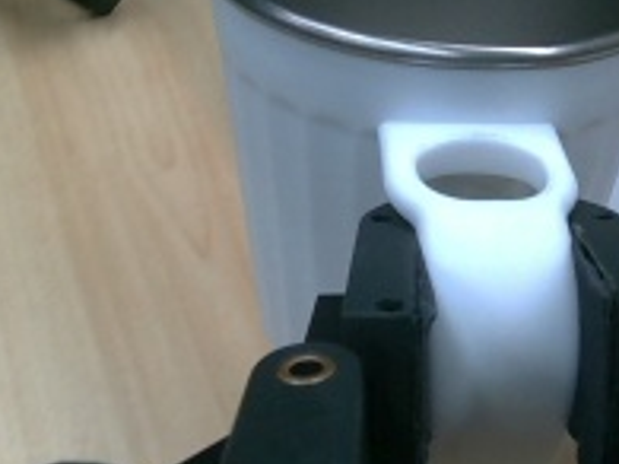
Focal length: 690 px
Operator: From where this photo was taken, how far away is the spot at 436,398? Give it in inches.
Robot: Roughly 3.1 inches.
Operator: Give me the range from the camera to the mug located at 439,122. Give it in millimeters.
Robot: 90 millimeters or so.
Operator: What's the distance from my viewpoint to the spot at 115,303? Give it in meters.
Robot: The camera is 0.246 meters from the spot at 115,303.
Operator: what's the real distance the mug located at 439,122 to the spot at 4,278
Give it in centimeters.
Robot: I get 20.6 centimeters.
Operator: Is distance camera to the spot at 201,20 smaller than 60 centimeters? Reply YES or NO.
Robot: YES.
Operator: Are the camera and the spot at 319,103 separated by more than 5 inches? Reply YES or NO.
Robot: NO.
